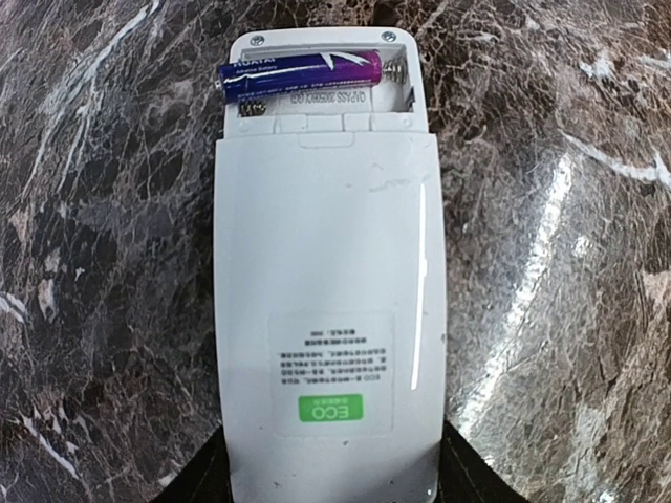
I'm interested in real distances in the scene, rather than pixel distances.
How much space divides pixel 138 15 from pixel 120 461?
0.575 feet

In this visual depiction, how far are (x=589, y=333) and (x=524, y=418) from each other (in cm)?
3.4

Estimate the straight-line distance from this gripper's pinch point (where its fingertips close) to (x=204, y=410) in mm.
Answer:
42

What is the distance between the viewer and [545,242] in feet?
0.303

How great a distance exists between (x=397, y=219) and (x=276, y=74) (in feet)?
0.150

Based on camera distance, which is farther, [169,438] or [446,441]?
[169,438]

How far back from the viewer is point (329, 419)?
78mm

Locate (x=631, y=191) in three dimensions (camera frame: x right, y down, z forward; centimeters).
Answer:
(10.2, -2.1, 8.9)

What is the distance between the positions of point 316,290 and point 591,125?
4.07 inches

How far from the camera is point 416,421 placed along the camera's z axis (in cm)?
7.8

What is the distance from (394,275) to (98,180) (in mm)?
105

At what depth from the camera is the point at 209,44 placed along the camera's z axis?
10.5 centimetres

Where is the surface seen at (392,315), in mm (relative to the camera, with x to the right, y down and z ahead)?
(15, 14, 78)

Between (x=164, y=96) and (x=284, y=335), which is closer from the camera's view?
(x=284, y=335)

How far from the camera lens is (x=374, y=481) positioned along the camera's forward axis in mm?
76

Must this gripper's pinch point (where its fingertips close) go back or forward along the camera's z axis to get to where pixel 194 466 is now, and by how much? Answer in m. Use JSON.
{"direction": "back", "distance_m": 0.023}

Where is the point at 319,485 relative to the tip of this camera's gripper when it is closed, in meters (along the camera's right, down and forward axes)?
(-0.004, 0.004, -0.016)

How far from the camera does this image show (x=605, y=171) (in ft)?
0.296

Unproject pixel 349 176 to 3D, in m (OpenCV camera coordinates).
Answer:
(0.005, -0.017, 0.081)

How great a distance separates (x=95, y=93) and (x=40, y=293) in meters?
0.081

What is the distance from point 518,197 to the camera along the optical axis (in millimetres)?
94

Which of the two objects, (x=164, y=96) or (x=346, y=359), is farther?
(x=164, y=96)

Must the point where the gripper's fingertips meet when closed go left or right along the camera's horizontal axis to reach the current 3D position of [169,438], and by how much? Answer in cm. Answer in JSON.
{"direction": "left", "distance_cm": 5.6}

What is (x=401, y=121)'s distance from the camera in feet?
0.269

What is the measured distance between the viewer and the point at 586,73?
0.298 feet
